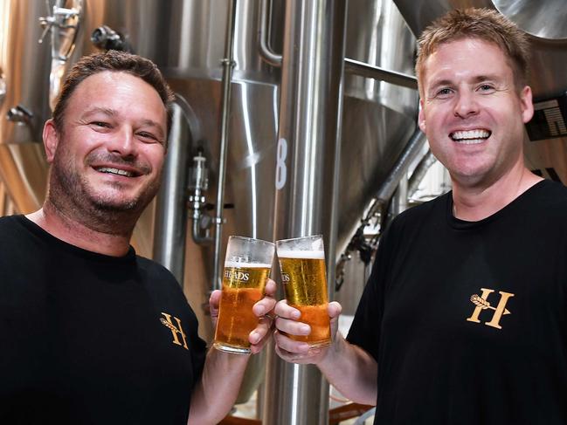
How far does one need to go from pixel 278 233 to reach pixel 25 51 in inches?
72.4

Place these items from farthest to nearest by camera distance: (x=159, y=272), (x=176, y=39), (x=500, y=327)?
1. (x=176, y=39)
2. (x=159, y=272)
3. (x=500, y=327)

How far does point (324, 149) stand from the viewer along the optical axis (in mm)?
1979

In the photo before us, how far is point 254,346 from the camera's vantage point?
1.20 meters

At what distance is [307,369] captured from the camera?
6.41 feet

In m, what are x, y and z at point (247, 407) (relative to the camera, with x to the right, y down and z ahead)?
(-0.27, 1.44, 5.09)

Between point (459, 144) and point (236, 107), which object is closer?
point (459, 144)

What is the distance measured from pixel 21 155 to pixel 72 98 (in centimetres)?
207

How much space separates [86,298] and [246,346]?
0.99ft

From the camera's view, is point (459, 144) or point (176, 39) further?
point (176, 39)

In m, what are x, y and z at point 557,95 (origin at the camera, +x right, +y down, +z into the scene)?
(0.75, -0.32, 1.88)

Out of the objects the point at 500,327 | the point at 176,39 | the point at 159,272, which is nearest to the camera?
the point at 500,327

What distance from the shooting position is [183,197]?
2.79 metres

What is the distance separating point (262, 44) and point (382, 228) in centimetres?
109

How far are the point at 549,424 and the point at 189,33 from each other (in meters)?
2.06

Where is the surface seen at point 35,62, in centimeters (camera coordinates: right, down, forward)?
(-113, -69, 313)

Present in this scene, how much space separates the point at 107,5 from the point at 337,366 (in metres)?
1.94

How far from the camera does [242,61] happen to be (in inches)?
106

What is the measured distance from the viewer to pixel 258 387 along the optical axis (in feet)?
11.6

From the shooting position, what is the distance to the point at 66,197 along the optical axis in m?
1.31

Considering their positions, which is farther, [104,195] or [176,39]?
[176,39]

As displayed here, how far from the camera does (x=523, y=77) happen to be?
1.34 meters

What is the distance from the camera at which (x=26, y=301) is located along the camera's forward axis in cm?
116
